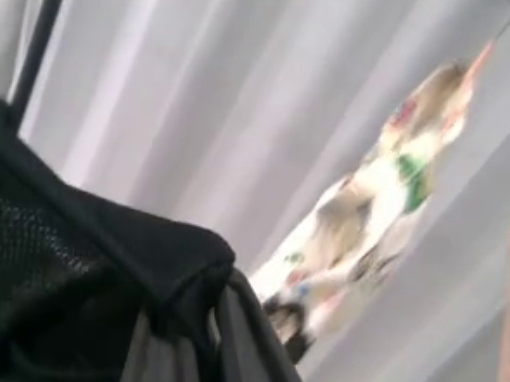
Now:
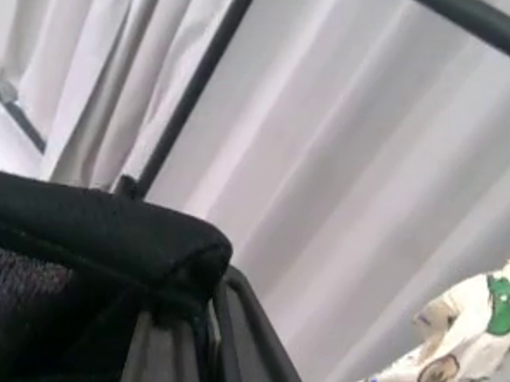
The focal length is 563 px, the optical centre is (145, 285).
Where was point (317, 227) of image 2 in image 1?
[212, 135]
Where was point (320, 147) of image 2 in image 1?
[204, 52]
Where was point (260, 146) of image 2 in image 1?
[144, 58]
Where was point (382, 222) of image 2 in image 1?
[273, 121]
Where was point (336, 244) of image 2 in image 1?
[232, 150]
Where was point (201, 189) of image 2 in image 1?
[91, 112]
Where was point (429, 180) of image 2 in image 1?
[312, 73]
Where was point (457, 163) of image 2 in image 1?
[336, 52]
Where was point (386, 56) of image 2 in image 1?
out of view
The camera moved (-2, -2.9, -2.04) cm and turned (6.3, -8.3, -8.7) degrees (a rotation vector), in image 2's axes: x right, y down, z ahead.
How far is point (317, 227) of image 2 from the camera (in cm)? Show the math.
Match in image 1: (212, 135)
Lens distortion: small
With the camera's turn undone = (212, 135) rotated by (-6.3, 8.3, 8.7) degrees = (312, 214)
Disparity in y = 214 - 227 = -13 px
Pixels from centre = 214 - 285 = -71 px
Depth = (focal length * move down - pixels from centre * move ahead) / disparity = (563 * (-2.9) - (-71) * (-2.04)) / (-13) = (-1632.7 - 144.84) / (-13) = -1777.54 / (-13) = 136.7 cm
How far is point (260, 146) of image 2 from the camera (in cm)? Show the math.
Match in image 1: (144, 58)
Lens distortion: small
With the camera's turn undone = (144, 58) rotated by (-6.3, 8.3, 8.7) degrees = (254, 133)
Disparity in y = 133 - 146 = -13 px
Pixels from centre = 133 - 285 = -152 px
Depth = (focal length * move down - pixels from centre * move ahead) / disparity = (563 * (-2.9) - (-152) * (-2.04)) / (-13) = (-1632.7 - 310.08) / (-13) = -1942.78 / (-13) = 149.4 cm
